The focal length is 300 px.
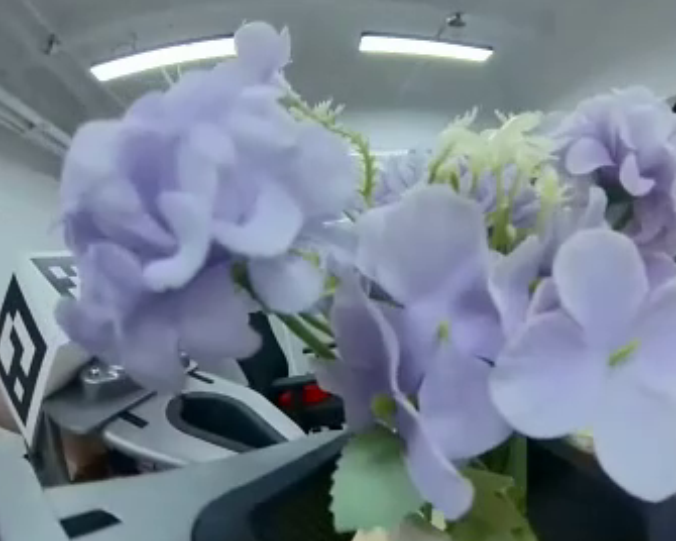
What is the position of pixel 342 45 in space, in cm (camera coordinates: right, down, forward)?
(-10.3, -261.5, 322.9)

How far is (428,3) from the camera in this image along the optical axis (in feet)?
8.588

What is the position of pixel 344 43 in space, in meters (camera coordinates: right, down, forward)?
(-0.082, -2.629, 3.207)

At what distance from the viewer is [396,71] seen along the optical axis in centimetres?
354.7

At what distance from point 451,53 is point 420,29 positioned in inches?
39.01

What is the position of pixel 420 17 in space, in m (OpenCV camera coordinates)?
(0.717, -2.842, 2.802)

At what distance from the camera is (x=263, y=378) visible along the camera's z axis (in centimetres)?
151.7

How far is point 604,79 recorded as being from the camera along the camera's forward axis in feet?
7.299

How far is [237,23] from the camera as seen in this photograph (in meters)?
2.878

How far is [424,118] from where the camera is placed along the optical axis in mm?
3888

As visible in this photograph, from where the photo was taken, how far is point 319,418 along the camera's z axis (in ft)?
4.480

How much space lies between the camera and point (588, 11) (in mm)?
2164

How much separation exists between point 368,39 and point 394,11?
992 mm

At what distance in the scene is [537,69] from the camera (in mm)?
3240
